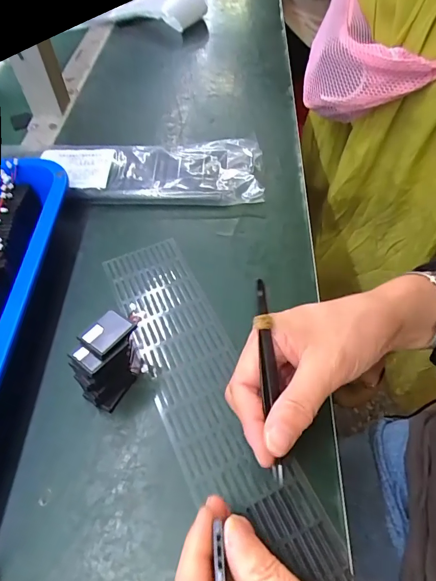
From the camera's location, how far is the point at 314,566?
0.752 ft

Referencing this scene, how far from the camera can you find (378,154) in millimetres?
494

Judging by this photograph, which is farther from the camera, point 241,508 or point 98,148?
point 98,148

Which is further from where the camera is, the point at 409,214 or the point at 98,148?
the point at 409,214

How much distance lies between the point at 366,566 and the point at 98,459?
26.5 cm

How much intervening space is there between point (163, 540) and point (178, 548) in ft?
0.033

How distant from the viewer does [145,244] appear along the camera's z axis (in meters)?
0.382

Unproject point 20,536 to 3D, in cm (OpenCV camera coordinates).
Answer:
(-12.1, 15.1, 24.3)

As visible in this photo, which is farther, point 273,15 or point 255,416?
point 273,15

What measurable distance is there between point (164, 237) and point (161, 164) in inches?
3.51

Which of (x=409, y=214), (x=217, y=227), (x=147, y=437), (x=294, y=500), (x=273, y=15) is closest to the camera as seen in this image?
(x=294, y=500)

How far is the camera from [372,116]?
1.495ft

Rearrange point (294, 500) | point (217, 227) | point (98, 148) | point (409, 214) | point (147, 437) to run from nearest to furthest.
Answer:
point (294, 500) → point (147, 437) → point (217, 227) → point (98, 148) → point (409, 214)

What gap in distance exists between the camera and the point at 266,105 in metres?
0.508

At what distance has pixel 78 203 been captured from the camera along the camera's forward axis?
15.94 inches

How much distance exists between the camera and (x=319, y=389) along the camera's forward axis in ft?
0.738

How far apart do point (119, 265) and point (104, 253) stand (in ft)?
0.084

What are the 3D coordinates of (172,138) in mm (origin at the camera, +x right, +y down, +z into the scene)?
(-55, -185, 480)

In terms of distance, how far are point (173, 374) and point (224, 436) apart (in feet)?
0.196

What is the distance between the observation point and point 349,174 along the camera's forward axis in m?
0.529

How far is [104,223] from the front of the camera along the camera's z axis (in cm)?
39.9

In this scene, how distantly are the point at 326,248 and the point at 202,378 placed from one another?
1.450ft

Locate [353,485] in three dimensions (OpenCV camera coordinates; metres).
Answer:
(0.134, 0.193, 0.390)
